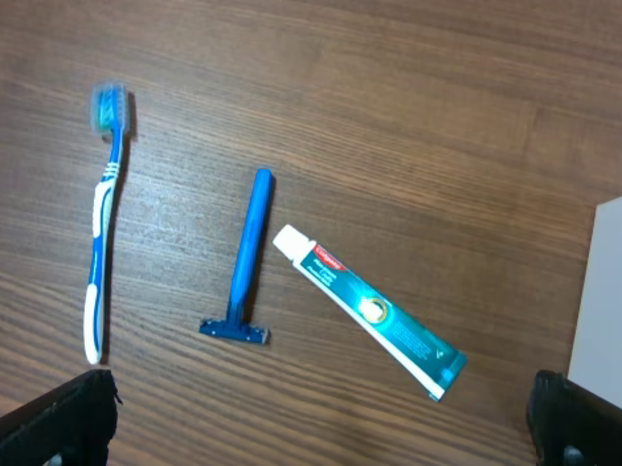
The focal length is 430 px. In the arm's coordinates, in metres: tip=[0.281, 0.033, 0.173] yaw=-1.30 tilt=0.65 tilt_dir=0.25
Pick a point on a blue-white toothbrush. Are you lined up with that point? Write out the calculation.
Blue-white toothbrush: pixel (110, 119)
Going straight down, the gripper lands at: (317, 347)
Offset right in the picture ≈ -0.143 m
Offset up in the picture ≈ 0.150 m
Picture right, in the arm's axes = (cos(yaw), sin(yaw)) = (cos(-1.30), sin(-1.30)) = (0.267, -0.964)
Picture up, in the arm's axes = (-sin(yaw), cos(yaw)) = (0.964, 0.267)
Move = offset right × picture right + offset up × picture up = -0.143 × (0.267, -0.964) + 0.150 × (0.964, 0.267) = (0.106, 0.178) m
Goal = tip + move = (0.281, 0.033) + (0.106, 0.178) = (0.387, 0.211) m
Distance to move = √(0.106² + 0.178²) = 0.207 m
Lined up (within 0.02 m)? 0.207 ≥ 0.02, so no
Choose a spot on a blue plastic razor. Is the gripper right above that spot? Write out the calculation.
Blue plastic razor: pixel (232, 328)
Going straight down, the gripper lands at: (317, 347)
Offset right in the picture ≈ -0.054 m
Offset up in the picture ≈ 0.012 m
Picture right, in the arm's axes = (cos(yaw), sin(yaw)) = (cos(-1.30), sin(-1.30)) = (0.267, -0.964)
Picture up, in the arm's axes = (-sin(yaw), cos(yaw)) = (0.964, 0.267)
Move = offset right × picture right + offset up × picture up = -0.054 × (0.267, -0.964) + 0.012 × (0.964, 0.267) = (-0.003, 0.055) m
Goal = tip + move = (0.281, 0.033) + (-0.003, 0.055) = (0.278, 0.088) m
Distance to move = √((-0.003)² + 0.055²) = 0.055 m
Lined up (within 0.02 m)? 0.055 ≥ 0.02, so no
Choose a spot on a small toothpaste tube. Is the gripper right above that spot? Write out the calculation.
Small toothpaste tube: pixel (428, 356)
Going straight down, the gripper lands at: (317, 347)
Offset right in the picture ≈ 0.069 m
Offset up in the picture ≈ -0.005 m
Picture right, in the arm's axes = (cos(yaw), sin(yaw)) = (cos(-1.30), sin(-1.30)) = (0.267, -0.964)
Picture up, in the arm's axes = (-sin(yaw), cos(yaw)) = (0.964, 0.267)
Move = offset right × picture right + offset up × picture up = 0.069 × (0.267, -0.964) + (-0.005) × (0.964, 0.267) = (0.014, -0.068) m
Goal = tip + move = (0.281, 0.033) + (0.014, -0.068) = (0.295, -0.035) m
Distance to move = √(0.014² + (-0.068)²) = 0.069 m
Lined up (within 0.02 m)? 0.069 ≥ 0.02, so no
